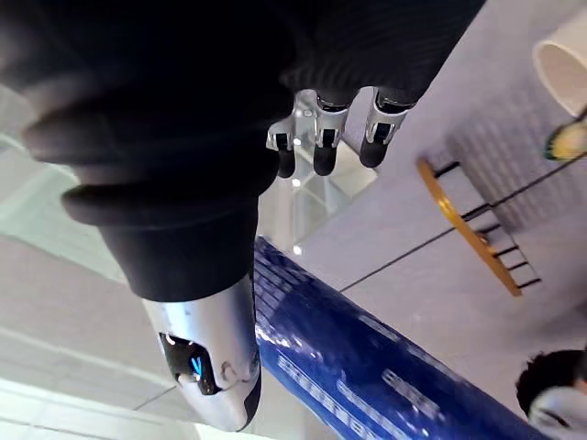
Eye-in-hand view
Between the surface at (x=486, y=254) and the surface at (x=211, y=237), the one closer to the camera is the surface at (x=211, y=237).
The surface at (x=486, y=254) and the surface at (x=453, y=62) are 14 inches apart.
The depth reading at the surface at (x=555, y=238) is 23 inches.
